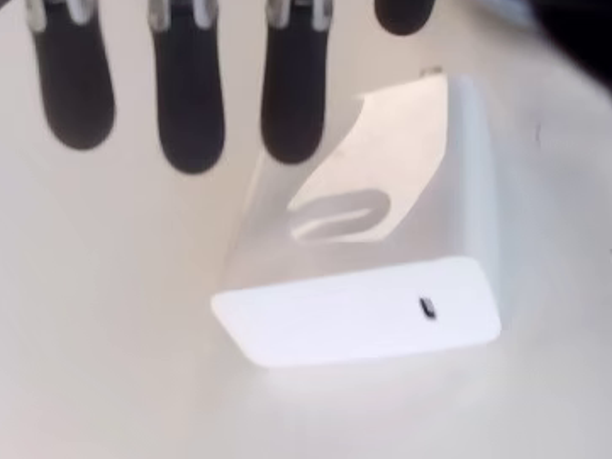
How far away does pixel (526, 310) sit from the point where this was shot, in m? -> 0.161 m
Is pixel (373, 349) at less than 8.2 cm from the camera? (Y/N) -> N
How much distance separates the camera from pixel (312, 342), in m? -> 0.171 m
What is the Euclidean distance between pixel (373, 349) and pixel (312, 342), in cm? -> 1.5 cm
